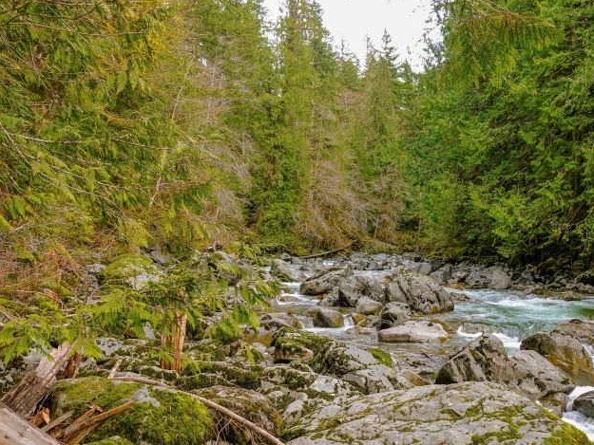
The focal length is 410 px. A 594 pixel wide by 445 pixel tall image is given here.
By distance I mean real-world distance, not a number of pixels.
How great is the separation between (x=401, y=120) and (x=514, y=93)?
20996 mm

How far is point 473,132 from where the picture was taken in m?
16.5

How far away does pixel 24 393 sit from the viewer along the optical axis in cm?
344

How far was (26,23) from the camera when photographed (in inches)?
101

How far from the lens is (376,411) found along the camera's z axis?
3241mm

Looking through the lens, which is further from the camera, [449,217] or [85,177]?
[449,217]

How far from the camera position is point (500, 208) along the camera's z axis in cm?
1457

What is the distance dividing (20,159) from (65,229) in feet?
5.97

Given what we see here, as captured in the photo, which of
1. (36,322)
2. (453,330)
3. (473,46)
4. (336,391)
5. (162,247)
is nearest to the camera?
(36,322)

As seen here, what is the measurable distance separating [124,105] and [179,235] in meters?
6.95

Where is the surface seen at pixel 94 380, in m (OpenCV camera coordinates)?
(-1.77, 1.38, 3.70)

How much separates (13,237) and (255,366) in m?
3.07

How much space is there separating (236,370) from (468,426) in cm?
285

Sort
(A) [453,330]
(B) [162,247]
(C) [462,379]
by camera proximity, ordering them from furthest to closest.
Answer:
(B) [162,247] → (A) [453,330] → (C) [462,379]

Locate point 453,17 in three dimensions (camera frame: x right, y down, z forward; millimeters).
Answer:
(1389, -1817, 3537)

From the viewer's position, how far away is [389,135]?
3254cm

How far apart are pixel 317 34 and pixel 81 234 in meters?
25.4

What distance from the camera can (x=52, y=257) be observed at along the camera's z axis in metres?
4.33

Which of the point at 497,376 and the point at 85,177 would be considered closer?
the point at 85,177

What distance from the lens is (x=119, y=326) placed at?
2633mm

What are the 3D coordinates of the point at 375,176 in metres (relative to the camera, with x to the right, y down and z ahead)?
(6.33, -3.74, 32.50)

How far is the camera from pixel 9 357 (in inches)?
82.2

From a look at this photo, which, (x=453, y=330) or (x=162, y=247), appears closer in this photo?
(x=453, y=330)
